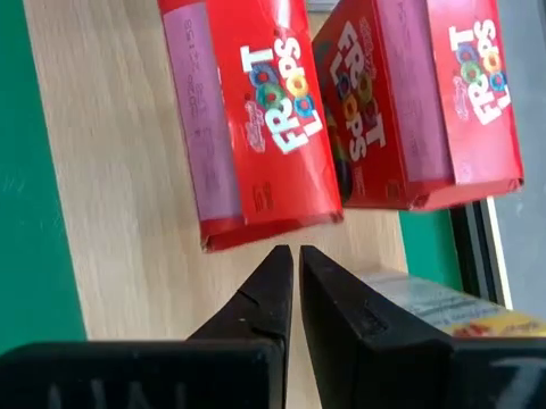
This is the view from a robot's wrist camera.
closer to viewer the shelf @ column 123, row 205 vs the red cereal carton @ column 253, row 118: the red cereal carton
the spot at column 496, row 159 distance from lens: 4.3 inches
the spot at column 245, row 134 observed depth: 3.7 inches
